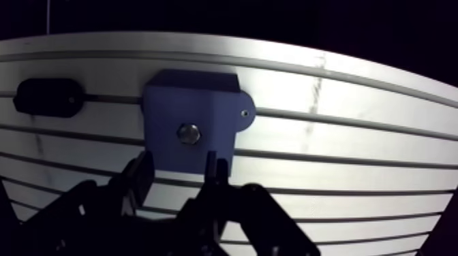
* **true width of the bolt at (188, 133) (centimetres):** 1.8
